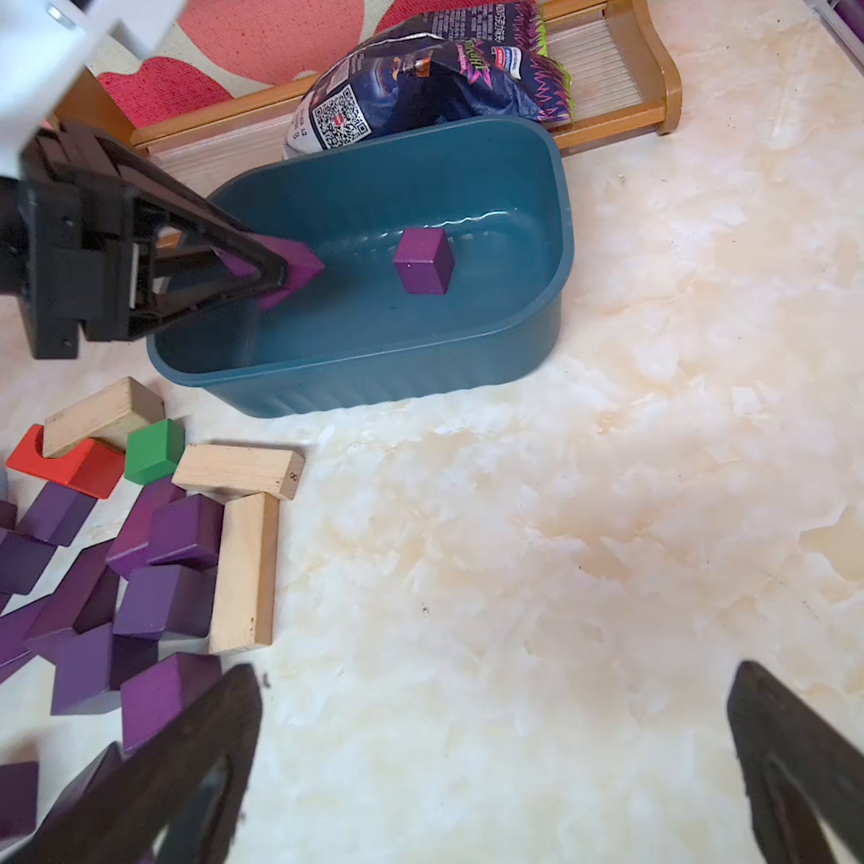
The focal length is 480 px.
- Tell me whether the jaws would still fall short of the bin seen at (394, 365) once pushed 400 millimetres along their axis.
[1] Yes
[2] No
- 2
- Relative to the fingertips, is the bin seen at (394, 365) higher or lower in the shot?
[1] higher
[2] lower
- 1
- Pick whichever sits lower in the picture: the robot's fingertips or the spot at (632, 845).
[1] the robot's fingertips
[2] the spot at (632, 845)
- 2
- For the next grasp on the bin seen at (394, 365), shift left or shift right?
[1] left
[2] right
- 1
